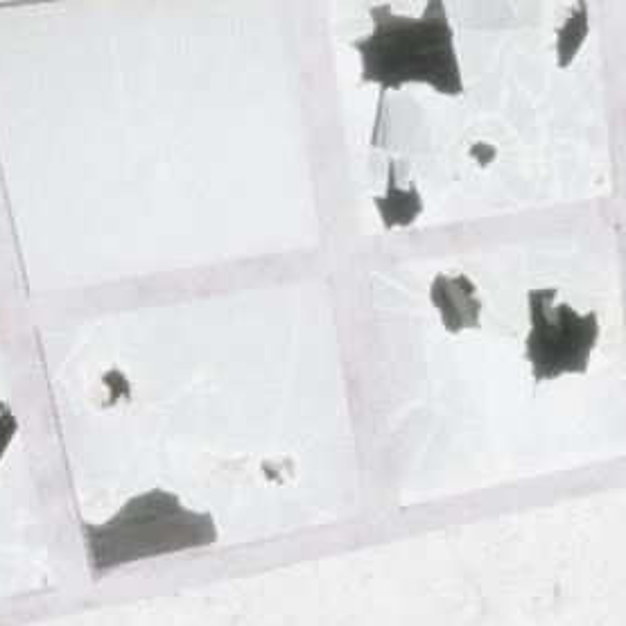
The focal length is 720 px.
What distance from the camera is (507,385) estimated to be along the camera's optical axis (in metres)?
10.3

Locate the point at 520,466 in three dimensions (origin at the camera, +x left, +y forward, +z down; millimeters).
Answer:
(-2996, 10420, 2244)

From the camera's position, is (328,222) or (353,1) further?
(353,1)

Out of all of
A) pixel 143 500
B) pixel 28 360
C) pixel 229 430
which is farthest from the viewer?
pixel 229 430

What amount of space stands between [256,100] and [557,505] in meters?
15.3

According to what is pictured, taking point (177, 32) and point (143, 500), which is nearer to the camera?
point (177, 32)

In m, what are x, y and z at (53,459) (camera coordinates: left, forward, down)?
(1.03, 2.82, 0.59)

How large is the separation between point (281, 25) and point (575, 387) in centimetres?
836

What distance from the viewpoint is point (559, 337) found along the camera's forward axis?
13851 millimetres

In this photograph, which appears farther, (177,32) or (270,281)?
(177,32)

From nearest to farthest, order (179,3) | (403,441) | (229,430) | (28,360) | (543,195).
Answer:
1. (28,360)
2. (403,441)
3. (179,3)
4. (229,430)
5. (543,195)

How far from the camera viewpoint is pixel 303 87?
2.86m

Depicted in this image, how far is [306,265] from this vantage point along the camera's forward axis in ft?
9.61

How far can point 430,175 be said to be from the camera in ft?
71.4

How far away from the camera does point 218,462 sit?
1294 centimetres

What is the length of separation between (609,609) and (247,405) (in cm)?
667

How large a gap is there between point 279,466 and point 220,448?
4256 millimetres

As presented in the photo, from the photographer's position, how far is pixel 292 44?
9.42ft

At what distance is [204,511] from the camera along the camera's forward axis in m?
10.7

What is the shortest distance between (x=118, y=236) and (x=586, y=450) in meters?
14.1

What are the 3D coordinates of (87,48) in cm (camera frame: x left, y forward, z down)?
(325, 1050, -377)

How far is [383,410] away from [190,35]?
9.13 meters

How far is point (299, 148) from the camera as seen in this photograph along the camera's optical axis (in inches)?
826
